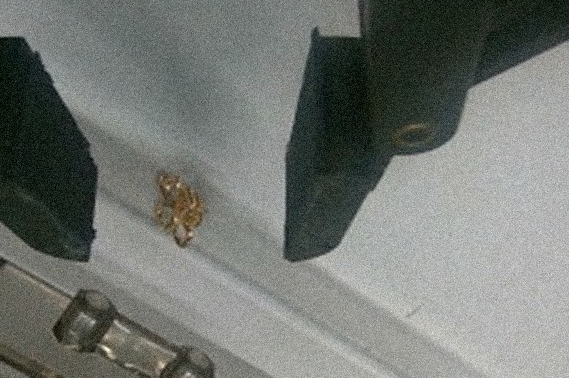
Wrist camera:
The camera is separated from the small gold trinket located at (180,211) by 135 mm.
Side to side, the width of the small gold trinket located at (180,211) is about 16 mm.
